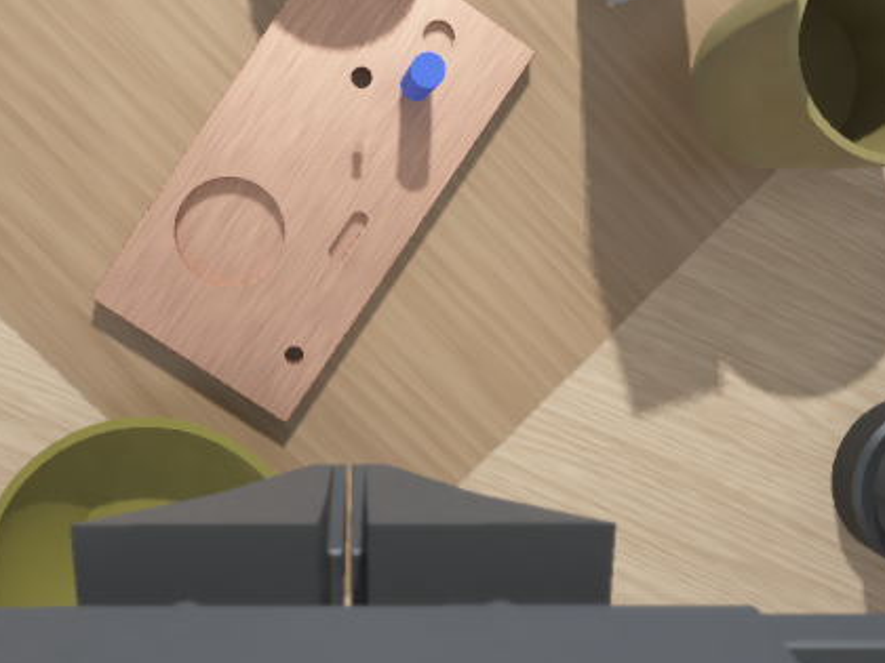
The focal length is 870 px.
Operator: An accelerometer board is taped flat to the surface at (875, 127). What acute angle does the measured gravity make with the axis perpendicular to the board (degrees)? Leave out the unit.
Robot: 86
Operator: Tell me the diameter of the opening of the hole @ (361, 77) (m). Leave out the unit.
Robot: 0.010
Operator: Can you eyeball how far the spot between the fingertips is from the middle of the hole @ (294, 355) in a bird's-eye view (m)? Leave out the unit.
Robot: 0.023
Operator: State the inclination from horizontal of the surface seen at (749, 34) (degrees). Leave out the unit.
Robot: 88
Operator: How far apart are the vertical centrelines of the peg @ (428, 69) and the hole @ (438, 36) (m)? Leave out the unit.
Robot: 0.025
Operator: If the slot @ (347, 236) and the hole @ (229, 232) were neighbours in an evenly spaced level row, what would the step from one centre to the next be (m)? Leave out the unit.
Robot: 0.057
